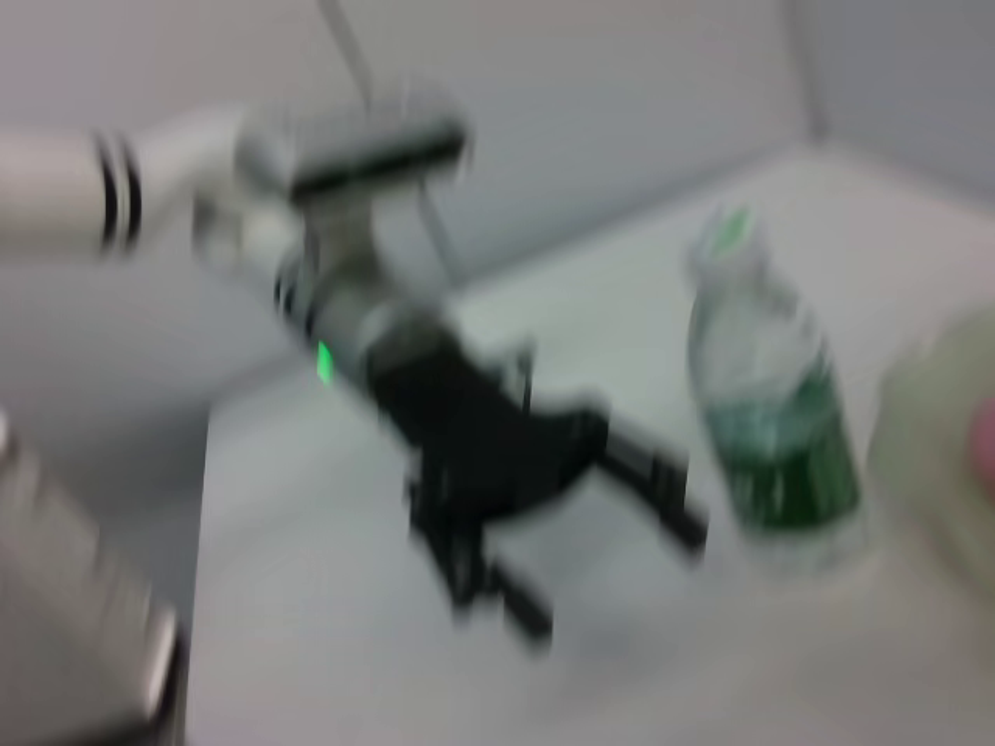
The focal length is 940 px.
> Moving sideways, through which edge could the bottle @ (757, 353) leave the frame after the shorter trip: right or left?
right
> Shooting from very close at one fixed distance, which of the bottle @ (757, 353) or the white cap @ (726, 252) would need fewer photos stitched together to cover all of it?
the white cap
> If both were equally far from the lens, would the bottle @ (757, 353) block more of the view behind it than the white cap @ (726, 252)?
yes
